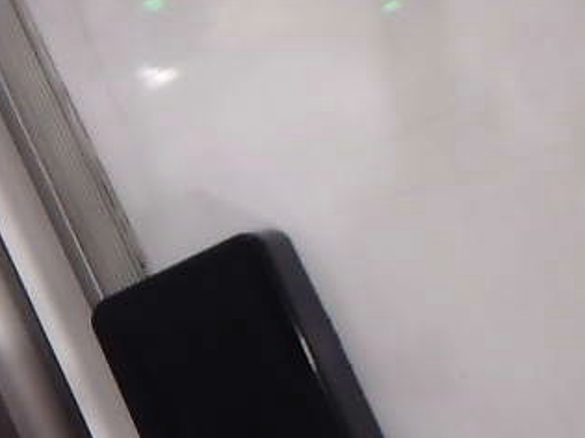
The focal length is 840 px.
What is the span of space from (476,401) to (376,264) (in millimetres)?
46

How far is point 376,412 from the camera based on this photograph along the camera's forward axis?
230 mm

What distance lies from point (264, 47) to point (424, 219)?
0.216ft

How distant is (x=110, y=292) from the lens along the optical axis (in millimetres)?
246

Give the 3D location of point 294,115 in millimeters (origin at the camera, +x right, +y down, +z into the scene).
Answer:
(1, -29, 236)

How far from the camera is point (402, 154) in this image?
228 millimetres

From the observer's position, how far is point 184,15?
24.5 cm

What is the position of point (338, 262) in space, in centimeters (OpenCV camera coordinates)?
(1.3, 1.2, 23.3)

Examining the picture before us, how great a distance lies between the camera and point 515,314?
0.220 meters

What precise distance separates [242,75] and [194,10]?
0.93 inches

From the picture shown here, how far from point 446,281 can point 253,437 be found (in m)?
0.065

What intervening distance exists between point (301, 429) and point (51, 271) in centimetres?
8.9

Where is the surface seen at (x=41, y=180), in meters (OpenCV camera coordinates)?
(-0.073, -0.011, 0.252)

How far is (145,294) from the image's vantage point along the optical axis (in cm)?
22.2

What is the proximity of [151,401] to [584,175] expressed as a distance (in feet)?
0.415

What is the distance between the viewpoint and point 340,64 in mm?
232

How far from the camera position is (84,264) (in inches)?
9.76

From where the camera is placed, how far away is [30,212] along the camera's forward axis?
0.817ft
